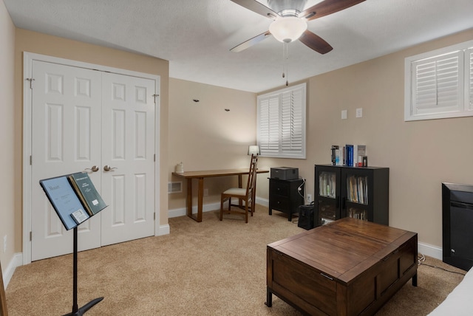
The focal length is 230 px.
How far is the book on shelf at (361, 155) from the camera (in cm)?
317.8
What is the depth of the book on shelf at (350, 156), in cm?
320.0
